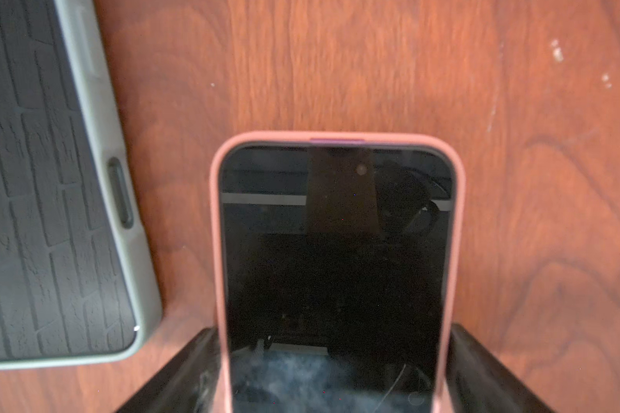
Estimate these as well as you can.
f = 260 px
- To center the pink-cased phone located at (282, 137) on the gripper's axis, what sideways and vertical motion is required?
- Left 1.4 centimetres / up 6.6 centimetres
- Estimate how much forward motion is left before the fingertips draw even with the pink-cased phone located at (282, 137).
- Around 1.0 centimetres
